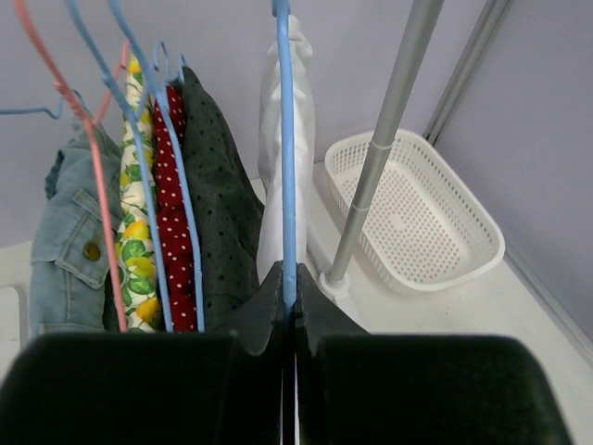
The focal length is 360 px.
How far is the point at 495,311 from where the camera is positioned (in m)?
0.65

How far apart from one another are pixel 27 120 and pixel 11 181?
0.12 meters

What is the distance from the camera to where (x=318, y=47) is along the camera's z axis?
58.0cm

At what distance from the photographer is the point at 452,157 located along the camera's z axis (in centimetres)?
87.3

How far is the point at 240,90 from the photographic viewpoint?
0.58m

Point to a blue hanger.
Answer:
[287, 139]

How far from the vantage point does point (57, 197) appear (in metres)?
0.32

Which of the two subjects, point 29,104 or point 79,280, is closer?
point 79,280

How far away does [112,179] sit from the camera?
35.5 cm

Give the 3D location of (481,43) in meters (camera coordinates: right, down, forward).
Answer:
(0.354, -0.353, 0.690)

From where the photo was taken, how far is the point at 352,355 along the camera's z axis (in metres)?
0.03

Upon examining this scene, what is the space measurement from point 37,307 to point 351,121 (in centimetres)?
64.6

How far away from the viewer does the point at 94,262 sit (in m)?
0.31

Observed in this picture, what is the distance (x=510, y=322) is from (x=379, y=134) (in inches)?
19.70

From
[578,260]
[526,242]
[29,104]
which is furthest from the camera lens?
[526,242]

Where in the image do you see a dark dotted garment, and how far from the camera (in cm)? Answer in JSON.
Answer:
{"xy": [223, 212], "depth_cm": 33.7}

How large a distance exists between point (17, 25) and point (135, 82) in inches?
6.34

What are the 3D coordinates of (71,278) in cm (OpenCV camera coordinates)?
(-18.1, 4.2, 28.6)

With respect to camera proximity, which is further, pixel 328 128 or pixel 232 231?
pixel 328 128
